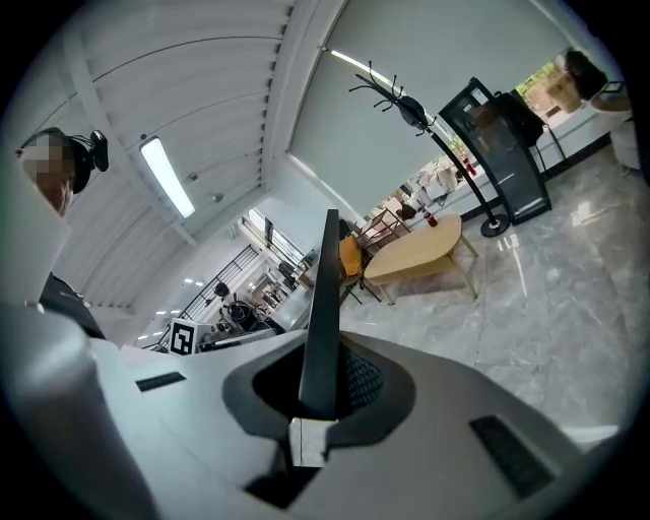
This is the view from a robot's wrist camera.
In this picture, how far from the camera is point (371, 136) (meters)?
It's about 1.56 m away.
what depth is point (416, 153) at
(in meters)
Roughly 1.40 m.
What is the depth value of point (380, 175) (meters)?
The depth is 1.88 m.
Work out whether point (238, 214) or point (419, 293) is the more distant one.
Point (238, 214) is more distant.
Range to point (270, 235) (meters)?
About 4.29 m from the camera.
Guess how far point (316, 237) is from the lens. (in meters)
Approximately 3.61 m.
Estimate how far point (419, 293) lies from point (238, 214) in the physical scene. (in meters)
3.34 m or so.
